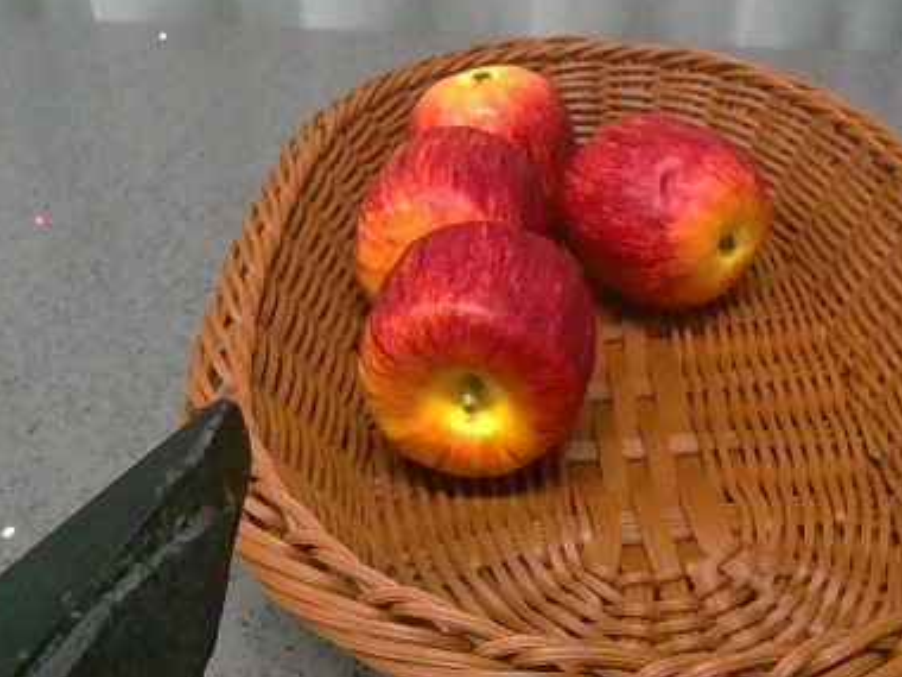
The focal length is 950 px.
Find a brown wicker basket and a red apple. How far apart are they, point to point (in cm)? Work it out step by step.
Brown wicker basket: at (770, 552), depth ≈ 25.7 cm
Red apple: at (447, 176), depth ≈ 30.8 cm
Offset in the image plane ≈ 14.0 cm
Depth offset = 30.8 - 25.7 = 5.1 cm
Straight-line distance = sqrt(offset in the image plane^2 + depth offset^2) = sqrt(14.0^2 + 5.1^2) = 14.9 cm
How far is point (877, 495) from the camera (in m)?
0.275
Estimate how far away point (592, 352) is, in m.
0.270
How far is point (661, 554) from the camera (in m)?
0.258
